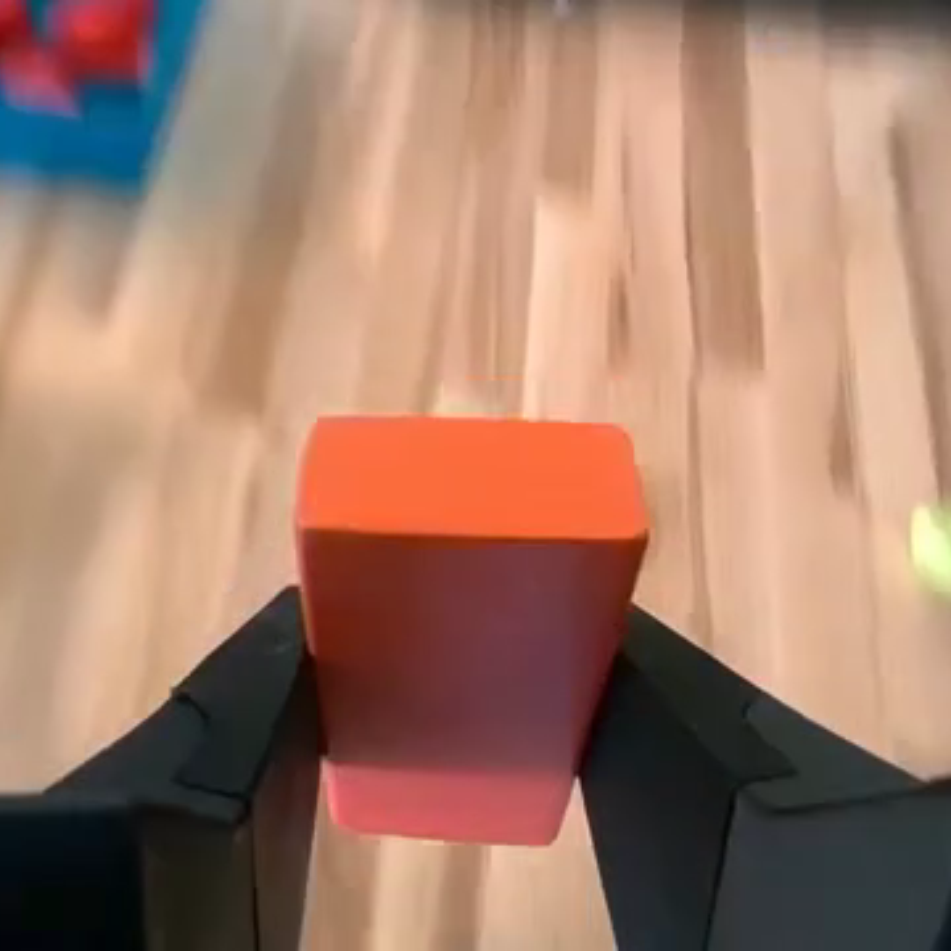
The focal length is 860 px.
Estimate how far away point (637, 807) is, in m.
0.077
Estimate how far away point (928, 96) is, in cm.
56.0
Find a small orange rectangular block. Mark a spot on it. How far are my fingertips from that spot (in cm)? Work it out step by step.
Where the fingertips would meet: at (444, 633), depth ≈ 11.0 cm
Small orange rectangular block: at (468, 622), depth ≈ 7.9 cm
Forward = object depth - fingertip depth = 7.9 - 11.0 = -3.1 cm
Right of the fingertips ≈ -0.1 cm
Down from the fingertips ≈ -0.6 cm
Total distance = sqrt(forward^2 + right^2 + down^2) = sqrt((-3.1)^2 + (-0.1)^2 + (-0.6)^2) = 3.2 cm
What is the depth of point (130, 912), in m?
0.041
